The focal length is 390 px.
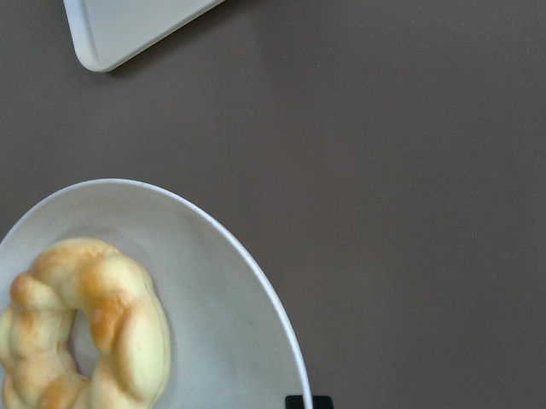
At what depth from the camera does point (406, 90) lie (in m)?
0.27

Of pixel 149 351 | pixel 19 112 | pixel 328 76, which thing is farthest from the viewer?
pixel 19 112

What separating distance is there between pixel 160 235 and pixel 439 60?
0.21 metres

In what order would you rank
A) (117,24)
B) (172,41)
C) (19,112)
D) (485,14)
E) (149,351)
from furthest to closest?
(19,112)
(117,24)
(172,41)
(485,14)
(149,351)

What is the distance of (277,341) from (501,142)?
0.612ft

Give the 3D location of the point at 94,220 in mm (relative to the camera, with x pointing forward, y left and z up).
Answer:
(184, 84, -8)

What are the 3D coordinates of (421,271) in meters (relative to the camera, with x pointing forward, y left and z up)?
(0.263, -0.098, -0.045)

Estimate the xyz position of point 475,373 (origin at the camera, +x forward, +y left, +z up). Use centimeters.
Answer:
(25.0, -12.8, -10.8)

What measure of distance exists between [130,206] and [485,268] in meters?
0.21

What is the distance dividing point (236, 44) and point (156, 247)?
0.20 m

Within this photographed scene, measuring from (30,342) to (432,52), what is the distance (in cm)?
28.6

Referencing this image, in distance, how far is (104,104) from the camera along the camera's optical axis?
378 mm

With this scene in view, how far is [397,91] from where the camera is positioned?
0.27 m

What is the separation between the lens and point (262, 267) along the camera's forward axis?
0.31 meters

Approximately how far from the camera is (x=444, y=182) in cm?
25.6

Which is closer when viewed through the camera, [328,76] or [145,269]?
[145,269]

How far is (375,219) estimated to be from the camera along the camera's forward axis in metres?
0.28

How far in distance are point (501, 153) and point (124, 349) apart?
0.24 metres

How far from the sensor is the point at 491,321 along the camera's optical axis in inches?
9.68

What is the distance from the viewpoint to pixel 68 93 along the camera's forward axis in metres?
0.40

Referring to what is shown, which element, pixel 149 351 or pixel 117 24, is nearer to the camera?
pixel 149 351

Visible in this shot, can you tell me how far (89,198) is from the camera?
17.8 cm

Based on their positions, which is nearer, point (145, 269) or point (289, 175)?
point (145, 269)
